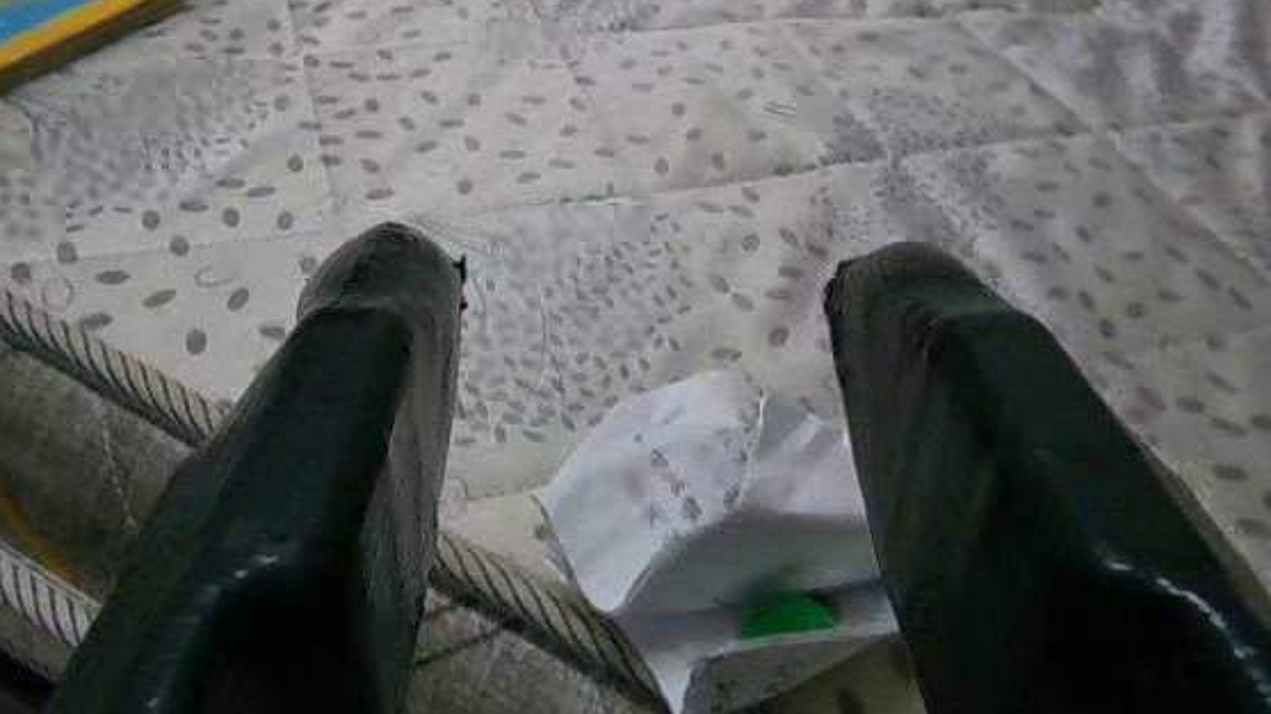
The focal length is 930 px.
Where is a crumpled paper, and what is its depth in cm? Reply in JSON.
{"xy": [724, 539], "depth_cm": 17.9}
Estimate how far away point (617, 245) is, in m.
0.29
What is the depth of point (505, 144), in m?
0.32
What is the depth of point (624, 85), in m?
0.35
